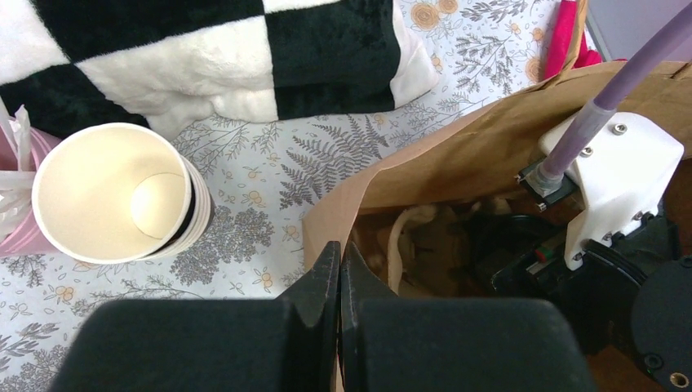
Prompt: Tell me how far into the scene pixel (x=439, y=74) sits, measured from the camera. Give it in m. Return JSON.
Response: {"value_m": 0.472}

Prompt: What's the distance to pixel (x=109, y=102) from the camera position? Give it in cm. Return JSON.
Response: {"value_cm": 30.6}

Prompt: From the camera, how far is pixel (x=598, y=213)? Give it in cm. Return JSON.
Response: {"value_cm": 16.9}

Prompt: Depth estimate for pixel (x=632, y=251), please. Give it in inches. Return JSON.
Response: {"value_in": 7.3}

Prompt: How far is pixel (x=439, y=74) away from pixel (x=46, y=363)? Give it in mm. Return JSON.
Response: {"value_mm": 561}

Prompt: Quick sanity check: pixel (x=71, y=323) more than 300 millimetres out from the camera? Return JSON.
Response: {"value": true}

